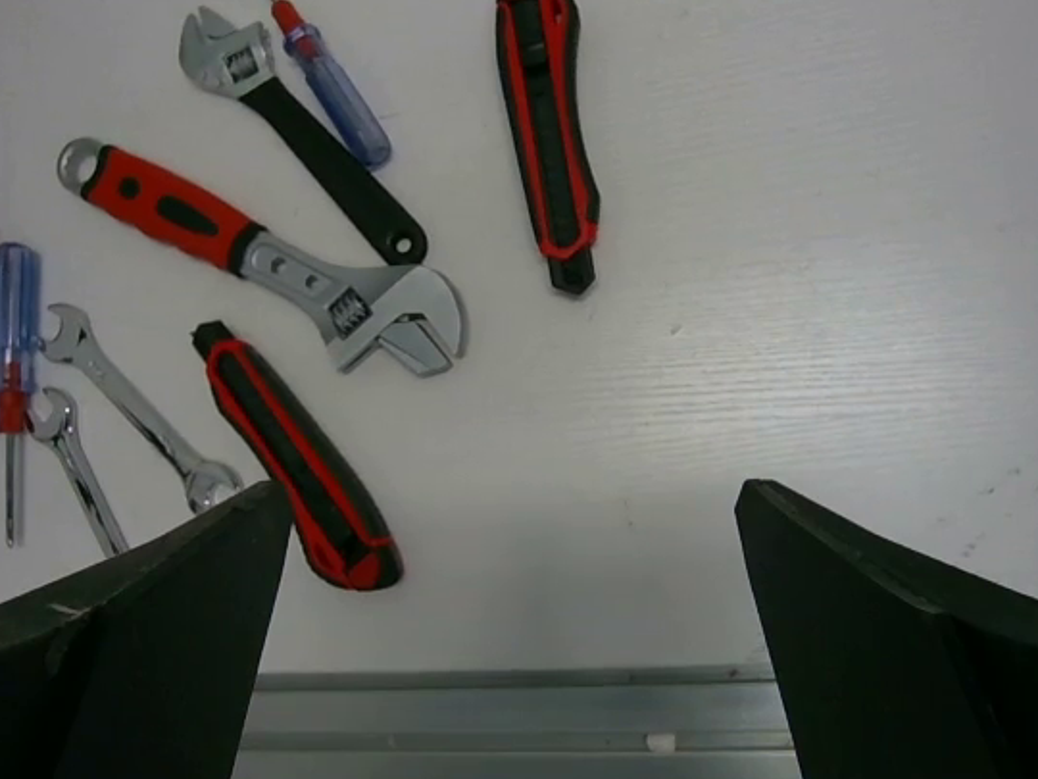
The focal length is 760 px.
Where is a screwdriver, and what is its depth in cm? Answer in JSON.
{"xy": [18, 276], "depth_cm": 40.8}
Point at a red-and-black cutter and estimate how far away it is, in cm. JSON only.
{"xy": [539, 16], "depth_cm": 34.9}
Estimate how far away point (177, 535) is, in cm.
11.2
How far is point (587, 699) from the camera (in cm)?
33.6
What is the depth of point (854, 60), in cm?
33.5
